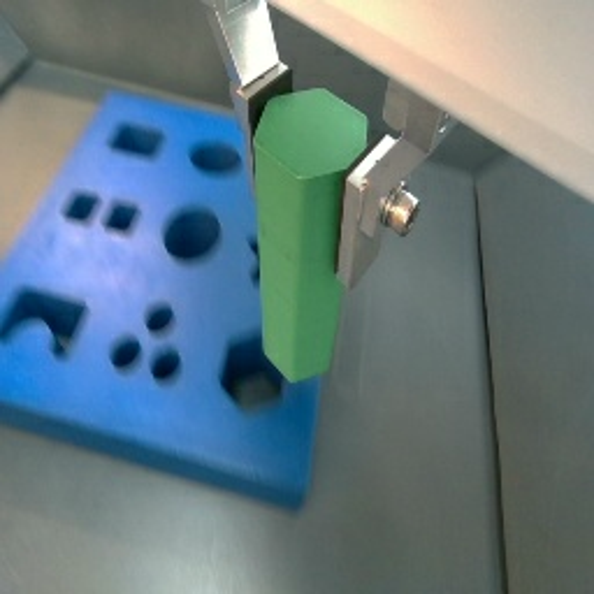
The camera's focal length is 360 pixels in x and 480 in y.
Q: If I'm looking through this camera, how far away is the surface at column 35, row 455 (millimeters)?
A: ~242 millimeters
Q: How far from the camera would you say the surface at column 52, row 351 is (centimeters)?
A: ~22.4 centimeters
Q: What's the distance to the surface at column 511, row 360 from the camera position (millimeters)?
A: ~281 millimeters
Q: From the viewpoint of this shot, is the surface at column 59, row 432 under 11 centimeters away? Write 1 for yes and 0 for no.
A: 0
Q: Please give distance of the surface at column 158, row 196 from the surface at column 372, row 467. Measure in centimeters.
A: ~22.4 centimeters
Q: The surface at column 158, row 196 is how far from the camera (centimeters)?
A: ~28.7 centimeters
